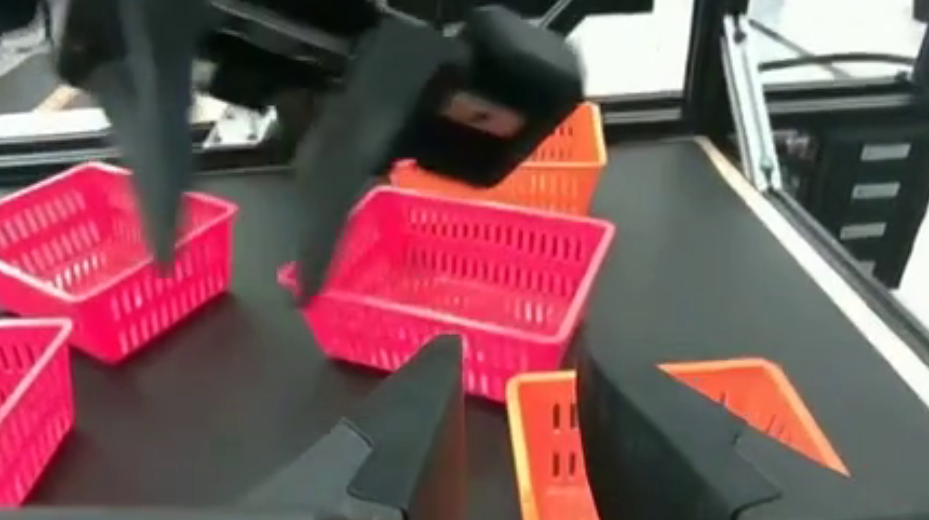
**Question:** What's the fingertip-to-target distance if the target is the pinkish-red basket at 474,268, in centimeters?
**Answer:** 33.4 centimeters

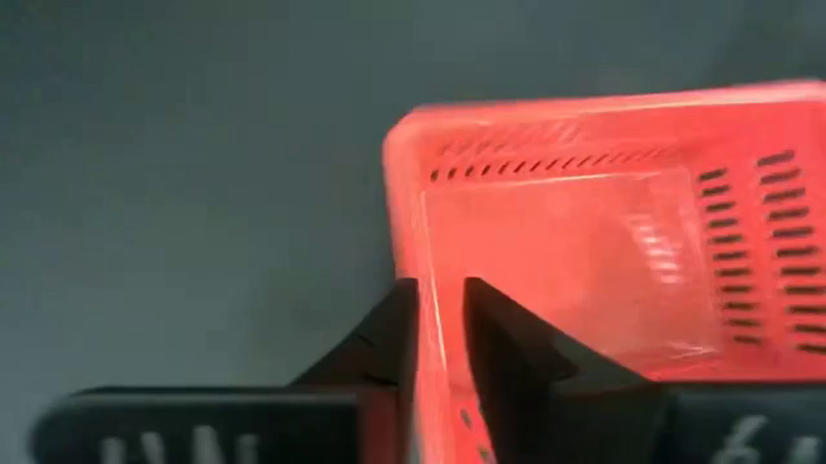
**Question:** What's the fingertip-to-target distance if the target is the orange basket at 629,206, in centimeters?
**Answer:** 10.0 centimeters

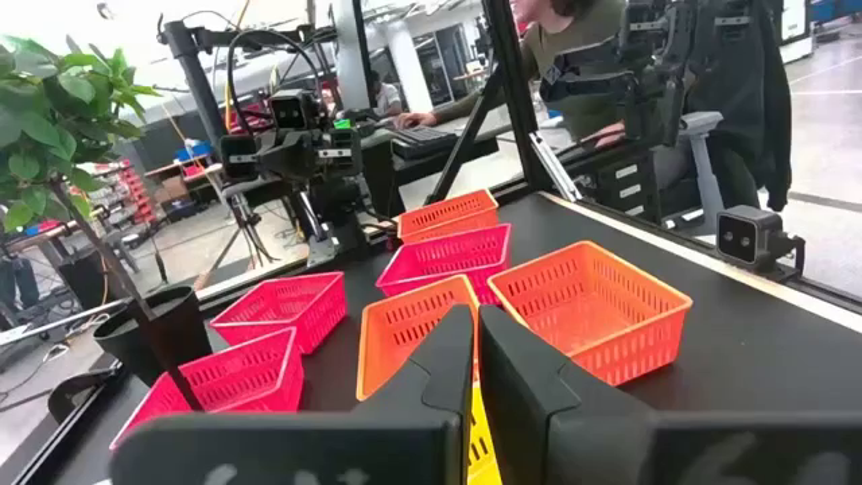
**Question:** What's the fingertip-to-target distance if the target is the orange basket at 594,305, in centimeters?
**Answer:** 39.0 centimeters

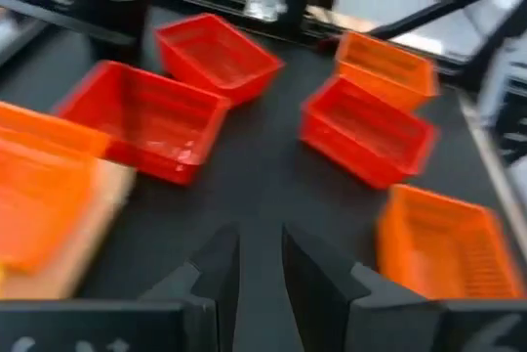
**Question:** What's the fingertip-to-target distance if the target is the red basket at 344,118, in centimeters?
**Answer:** 42.3 centimeters

